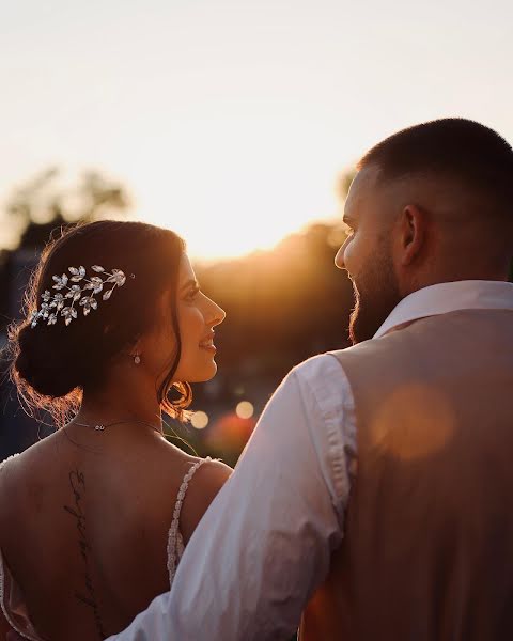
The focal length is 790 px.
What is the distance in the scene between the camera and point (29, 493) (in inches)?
99.9

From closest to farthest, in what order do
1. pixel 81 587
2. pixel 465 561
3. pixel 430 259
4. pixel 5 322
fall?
1. pixel 465 561
2. pixel 430 259
3. pixel 81 587
4. pixel 5 322

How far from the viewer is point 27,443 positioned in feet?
36.9

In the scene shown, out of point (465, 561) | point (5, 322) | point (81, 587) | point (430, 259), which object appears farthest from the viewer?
point (5, 322)

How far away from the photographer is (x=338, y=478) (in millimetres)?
1560

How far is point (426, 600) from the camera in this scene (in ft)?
5.13

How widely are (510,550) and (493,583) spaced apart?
0.24 ft

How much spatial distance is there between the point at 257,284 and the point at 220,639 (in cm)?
4432

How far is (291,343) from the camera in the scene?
48.3m

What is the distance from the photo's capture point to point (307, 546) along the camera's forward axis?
1.56 meters

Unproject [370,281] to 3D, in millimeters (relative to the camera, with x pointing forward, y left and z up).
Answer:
(2104, -303, 104)

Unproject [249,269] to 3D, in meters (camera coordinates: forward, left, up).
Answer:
(44.41, 0.39, 2.85)

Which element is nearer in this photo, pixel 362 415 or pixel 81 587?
pixel 362 415

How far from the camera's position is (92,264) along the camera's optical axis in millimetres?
2916

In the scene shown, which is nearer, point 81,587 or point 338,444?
point 338,444

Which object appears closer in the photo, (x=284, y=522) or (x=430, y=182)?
(x=284, y=522)

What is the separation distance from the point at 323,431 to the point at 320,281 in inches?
1786

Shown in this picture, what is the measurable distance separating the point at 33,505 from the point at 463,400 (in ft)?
5.04

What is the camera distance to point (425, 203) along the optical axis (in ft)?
6.50

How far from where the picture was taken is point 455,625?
158cm

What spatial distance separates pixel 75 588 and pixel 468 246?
1.56 m

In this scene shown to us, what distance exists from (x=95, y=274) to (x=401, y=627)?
1.77 metres

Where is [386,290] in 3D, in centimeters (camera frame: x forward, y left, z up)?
(204, -34, 8)
